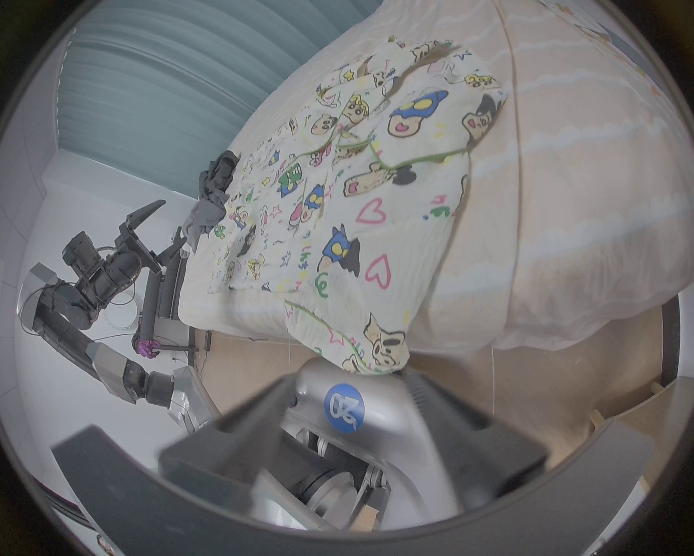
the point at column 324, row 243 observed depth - 17 centimetres
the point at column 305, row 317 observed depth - 18 centimetres
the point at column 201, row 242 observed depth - 75 centimetres
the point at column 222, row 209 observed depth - 52 centimetres
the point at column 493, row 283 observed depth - 9 centimetres
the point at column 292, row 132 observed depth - 33 centimetres
